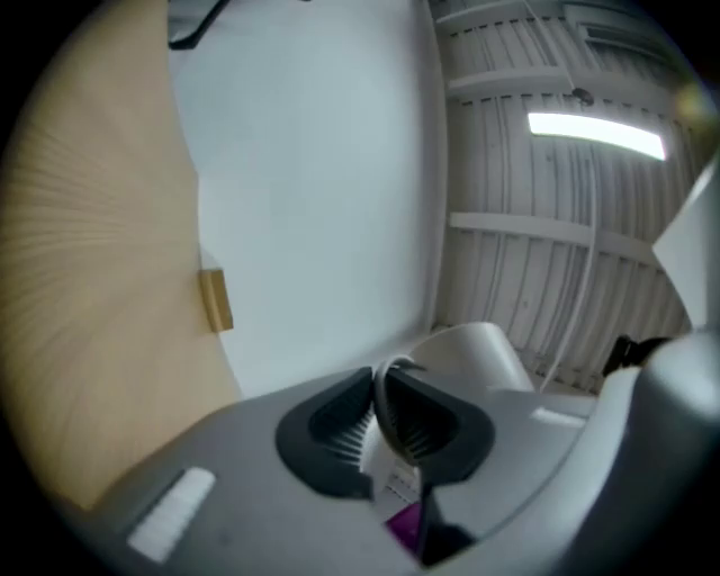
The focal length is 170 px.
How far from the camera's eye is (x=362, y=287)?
1.119 meters

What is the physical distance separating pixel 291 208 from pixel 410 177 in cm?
98.3

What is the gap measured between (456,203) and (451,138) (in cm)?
76.0

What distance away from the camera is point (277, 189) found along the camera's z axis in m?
0.632

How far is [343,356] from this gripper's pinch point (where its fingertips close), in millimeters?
1133

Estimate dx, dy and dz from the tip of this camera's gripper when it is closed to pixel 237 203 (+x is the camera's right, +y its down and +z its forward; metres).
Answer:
(-0.535, -0.382, 0.430)

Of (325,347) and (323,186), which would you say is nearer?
(323,186)

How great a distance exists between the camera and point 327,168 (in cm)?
76.0

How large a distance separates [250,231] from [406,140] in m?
1.297

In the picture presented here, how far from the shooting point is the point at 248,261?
627 millimetres

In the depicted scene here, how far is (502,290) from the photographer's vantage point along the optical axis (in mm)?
1488

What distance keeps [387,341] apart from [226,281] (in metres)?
1.263

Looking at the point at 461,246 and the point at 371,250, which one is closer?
the point at 371,250

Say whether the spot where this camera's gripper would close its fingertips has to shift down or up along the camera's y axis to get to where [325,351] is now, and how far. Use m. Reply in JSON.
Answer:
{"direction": "down", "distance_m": 0.371}

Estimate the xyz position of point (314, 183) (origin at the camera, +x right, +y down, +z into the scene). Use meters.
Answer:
(-0.271, -0.498, 0.741)

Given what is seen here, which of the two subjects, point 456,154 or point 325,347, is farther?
point 456,154

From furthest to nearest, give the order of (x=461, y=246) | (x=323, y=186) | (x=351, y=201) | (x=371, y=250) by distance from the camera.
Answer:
(x=461, y=246), (x=371, y=250), (x=351, y=201), (x=323, y=186)

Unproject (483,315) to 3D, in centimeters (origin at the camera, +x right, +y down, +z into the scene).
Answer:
(126.0, 34.1, 166.3)

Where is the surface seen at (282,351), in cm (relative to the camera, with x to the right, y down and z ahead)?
(-46.5, 35.9, 81.9)

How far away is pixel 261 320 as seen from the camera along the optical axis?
71.6cm

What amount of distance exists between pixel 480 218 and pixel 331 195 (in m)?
1.314

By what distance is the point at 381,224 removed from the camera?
1108mm

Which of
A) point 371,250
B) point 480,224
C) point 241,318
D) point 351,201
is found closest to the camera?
point 241,318

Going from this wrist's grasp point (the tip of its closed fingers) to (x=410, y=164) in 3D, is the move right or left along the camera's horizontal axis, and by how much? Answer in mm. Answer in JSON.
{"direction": "right", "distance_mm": 314}

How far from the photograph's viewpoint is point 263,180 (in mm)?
582

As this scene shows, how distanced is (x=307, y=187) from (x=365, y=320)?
2.974 feet

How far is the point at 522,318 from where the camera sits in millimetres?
1360
